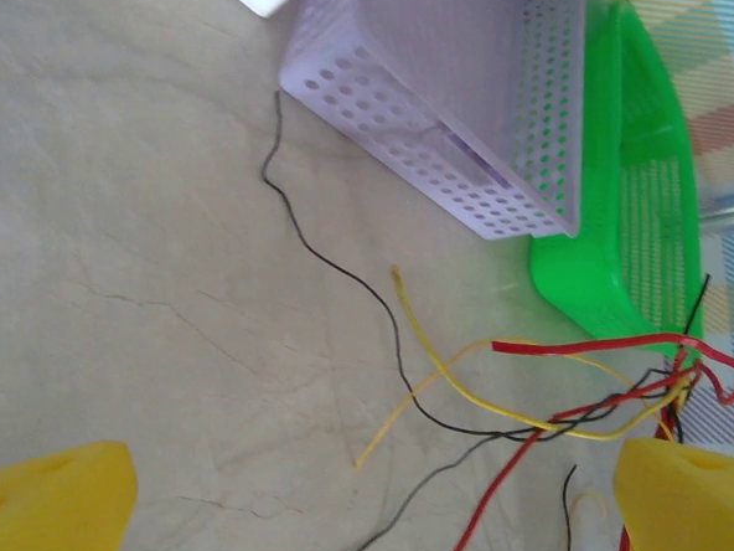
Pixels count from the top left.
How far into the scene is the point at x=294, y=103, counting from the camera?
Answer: About 0.313 m
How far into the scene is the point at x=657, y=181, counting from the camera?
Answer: About 0.649 m
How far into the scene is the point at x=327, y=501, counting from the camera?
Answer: About 0.284 m
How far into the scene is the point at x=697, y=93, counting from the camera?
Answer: About 0.637 m
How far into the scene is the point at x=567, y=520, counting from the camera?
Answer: About 0.470 m
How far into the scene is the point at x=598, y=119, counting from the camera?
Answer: About 0.457 m
